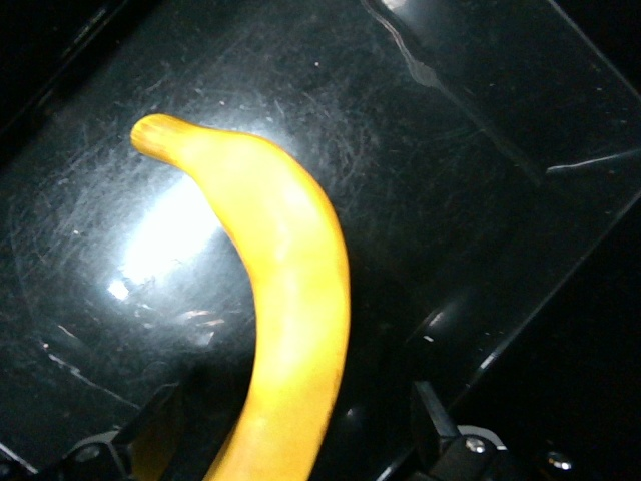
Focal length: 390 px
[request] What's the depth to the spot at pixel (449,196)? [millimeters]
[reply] 171
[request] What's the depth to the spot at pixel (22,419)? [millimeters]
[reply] 161
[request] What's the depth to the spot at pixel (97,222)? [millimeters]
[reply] 159
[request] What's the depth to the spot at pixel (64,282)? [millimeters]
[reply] 159
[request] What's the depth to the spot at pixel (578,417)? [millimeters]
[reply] 134
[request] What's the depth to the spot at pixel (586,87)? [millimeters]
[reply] 173
